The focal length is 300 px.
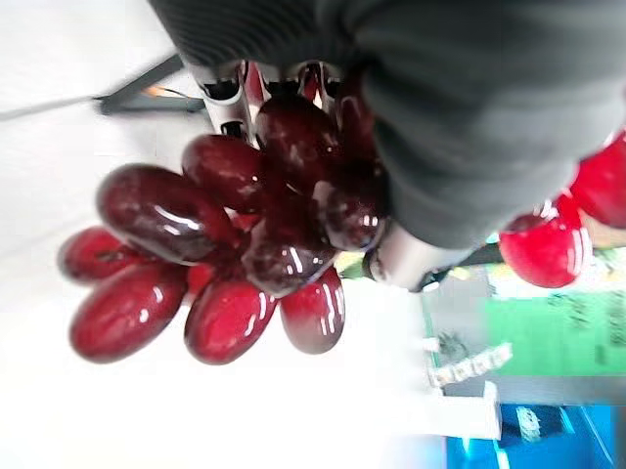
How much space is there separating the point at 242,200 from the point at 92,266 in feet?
0.20

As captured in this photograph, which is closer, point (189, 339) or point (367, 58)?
point (367, 58)

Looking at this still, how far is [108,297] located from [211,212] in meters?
0.04

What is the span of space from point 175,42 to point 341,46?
0.04 meters

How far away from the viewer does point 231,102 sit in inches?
4.46

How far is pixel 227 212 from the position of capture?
104 mm

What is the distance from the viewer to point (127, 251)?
0.343 ft

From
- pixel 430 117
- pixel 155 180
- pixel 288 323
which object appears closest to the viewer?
pixel 430 117

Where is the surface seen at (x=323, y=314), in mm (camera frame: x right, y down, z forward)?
(1, 23, 113)

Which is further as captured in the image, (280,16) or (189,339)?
(189,339)

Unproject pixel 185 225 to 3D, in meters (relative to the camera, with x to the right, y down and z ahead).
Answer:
(-0.038, -0.008, 0.086)

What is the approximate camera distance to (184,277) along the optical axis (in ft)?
0.34

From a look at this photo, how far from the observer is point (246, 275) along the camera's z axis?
92mm

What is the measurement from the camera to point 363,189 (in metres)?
0.08

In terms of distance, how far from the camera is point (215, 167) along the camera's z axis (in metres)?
0.10

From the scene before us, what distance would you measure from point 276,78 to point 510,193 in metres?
0.08

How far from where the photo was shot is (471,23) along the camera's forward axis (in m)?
0.04

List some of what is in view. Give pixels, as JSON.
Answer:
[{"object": "glossy red grapes", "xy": [216, 265]}]
